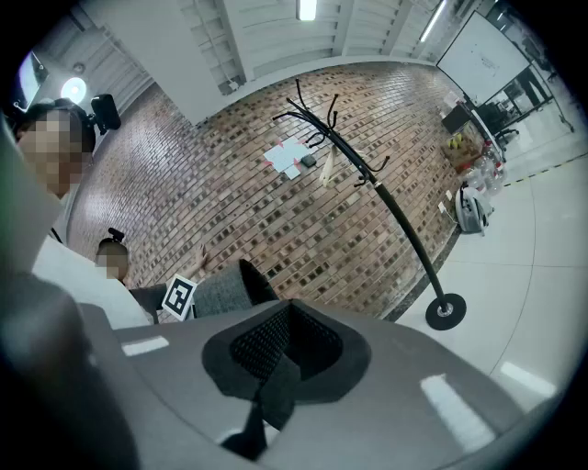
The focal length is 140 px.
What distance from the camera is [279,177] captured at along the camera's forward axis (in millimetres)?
949

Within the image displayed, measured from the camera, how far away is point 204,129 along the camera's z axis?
0.99 meters

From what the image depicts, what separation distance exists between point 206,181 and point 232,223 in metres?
0.43

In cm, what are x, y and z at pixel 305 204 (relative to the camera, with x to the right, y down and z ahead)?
(7.5, -20.1, 93.5)

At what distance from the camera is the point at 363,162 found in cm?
61.2

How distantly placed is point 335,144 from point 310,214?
459mm

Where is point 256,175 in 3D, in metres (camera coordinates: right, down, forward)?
(-0.275, -0.422, 0.952)

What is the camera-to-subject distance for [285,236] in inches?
36.37

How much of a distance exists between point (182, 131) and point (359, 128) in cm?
172.8

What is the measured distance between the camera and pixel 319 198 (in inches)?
36.88

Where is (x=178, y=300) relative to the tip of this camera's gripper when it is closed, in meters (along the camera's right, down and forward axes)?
(-0.176, 0.053, 0.063)

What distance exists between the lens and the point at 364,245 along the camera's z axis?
3.005 feet

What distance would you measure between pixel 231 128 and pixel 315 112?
29.53 inches

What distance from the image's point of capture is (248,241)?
3.025 feet

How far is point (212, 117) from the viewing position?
39.55 inches

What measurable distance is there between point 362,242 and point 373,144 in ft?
2.76

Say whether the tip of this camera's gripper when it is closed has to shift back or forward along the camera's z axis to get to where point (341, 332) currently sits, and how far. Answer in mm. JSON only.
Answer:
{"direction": "back", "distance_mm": 46}

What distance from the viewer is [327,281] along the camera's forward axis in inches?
35.66

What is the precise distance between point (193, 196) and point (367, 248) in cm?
138.4

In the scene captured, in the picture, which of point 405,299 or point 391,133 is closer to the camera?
point 405,299

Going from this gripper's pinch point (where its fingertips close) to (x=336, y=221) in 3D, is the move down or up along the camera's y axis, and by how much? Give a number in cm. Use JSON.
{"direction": "up", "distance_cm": 13.4}

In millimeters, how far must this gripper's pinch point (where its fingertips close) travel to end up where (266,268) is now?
846

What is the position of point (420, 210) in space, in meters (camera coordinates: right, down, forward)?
(1.061, -0.193, 0.928)
